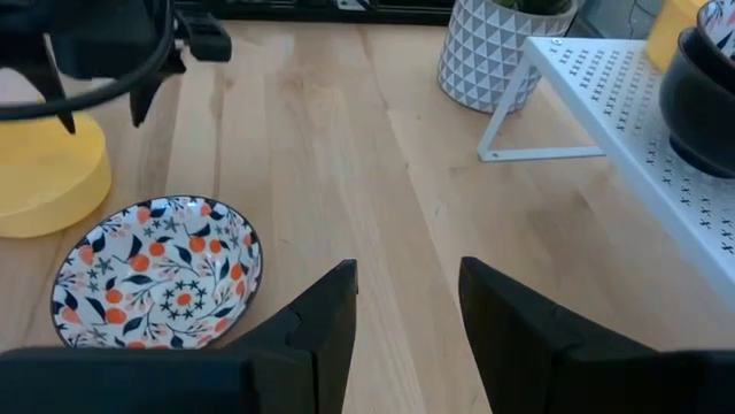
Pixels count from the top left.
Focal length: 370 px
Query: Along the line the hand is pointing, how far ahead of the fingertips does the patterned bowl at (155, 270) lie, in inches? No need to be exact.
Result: That'd be 6 in.
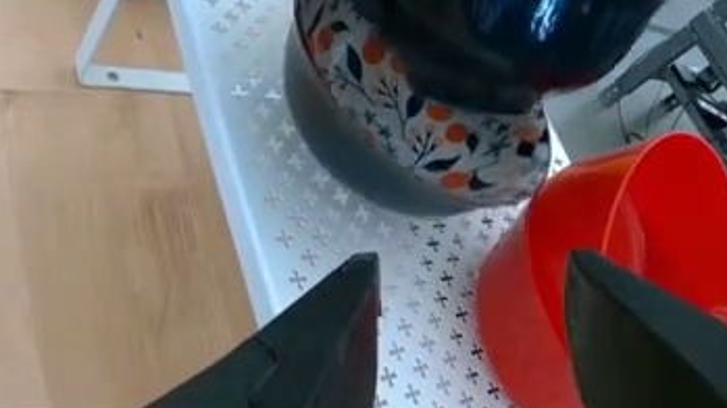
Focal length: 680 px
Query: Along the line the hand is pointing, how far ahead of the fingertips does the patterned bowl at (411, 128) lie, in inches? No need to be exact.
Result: That'd be 4 in.
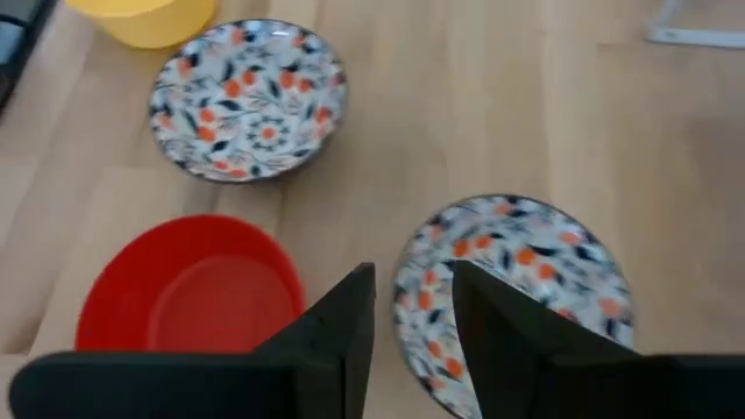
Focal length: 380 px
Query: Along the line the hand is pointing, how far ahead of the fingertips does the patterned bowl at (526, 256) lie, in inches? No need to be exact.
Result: That'd be 4 in.
